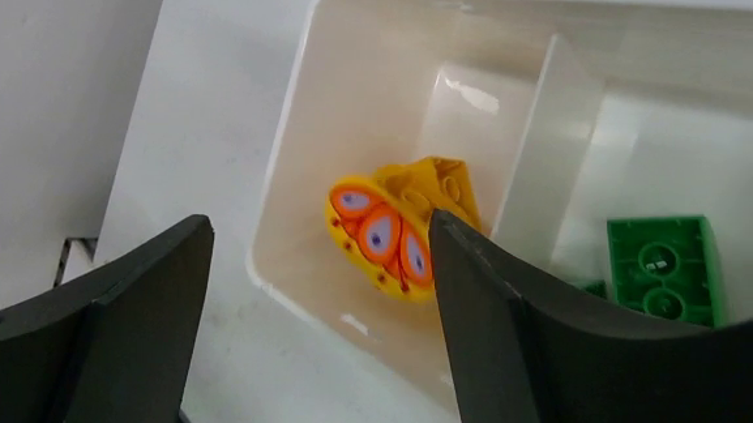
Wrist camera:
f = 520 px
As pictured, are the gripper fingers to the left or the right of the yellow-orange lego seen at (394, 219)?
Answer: left
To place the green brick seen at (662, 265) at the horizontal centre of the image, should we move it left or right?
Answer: left
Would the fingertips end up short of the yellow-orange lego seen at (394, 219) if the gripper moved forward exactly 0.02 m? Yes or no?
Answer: Yes
